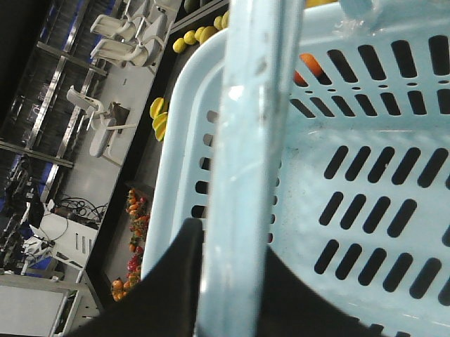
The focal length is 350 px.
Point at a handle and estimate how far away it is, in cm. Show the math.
Position in the image: (264, 27)
Edge pixels: (213, 164), (276, 171)
Span in the image = sqrt((276 - 213)**2 + (171 - 164)**2) = 63 px
True span ~ 1.5 cm
Depth = focal length * true span / span in the image = 350 * 1.5 / 63 = 8.3 cm
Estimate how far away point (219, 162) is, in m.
0.080
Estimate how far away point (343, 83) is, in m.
0.233
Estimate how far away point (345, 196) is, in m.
0.290
